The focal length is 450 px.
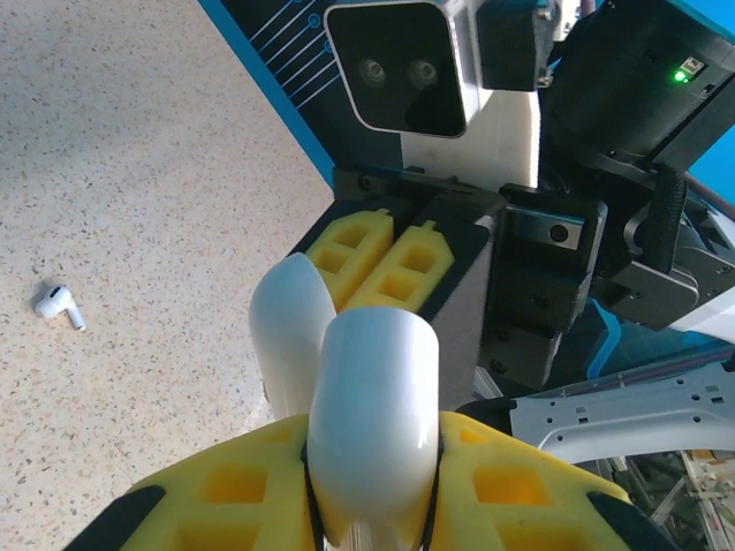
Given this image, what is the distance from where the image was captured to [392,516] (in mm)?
64

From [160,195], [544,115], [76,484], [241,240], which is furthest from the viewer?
[241,240]

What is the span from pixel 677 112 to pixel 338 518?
0.189 meters

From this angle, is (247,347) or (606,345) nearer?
(247,347)

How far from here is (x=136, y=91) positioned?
42.1 centimetres

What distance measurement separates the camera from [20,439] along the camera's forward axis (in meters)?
0.254

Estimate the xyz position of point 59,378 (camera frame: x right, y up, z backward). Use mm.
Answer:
(-195, -65, -281)

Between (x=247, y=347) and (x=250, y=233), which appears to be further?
(x=250, y=233)

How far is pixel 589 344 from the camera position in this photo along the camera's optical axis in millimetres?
740

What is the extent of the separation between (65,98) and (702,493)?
370.3cm

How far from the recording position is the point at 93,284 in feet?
1.053

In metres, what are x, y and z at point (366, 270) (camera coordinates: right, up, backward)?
(0.000, 0.002, -0.133)

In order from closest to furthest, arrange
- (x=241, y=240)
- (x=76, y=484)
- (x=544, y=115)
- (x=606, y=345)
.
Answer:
(x=544, y=115), (x=76, y=484), (x=241, y=240), (x=606, y=345)

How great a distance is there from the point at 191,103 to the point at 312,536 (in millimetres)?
502

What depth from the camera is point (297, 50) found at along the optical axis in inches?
24.54

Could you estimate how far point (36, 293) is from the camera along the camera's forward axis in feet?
0.949

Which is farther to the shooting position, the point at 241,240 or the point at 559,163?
the point at 241,240

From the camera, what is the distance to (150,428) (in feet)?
1.029

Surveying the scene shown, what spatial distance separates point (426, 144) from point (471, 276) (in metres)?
0.063

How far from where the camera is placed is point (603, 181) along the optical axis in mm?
209

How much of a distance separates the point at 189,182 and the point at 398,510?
42.6 cm

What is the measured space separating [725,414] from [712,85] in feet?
1.033

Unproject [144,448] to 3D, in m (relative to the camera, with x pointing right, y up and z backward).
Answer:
(-0.153, -0.119, -0.305)
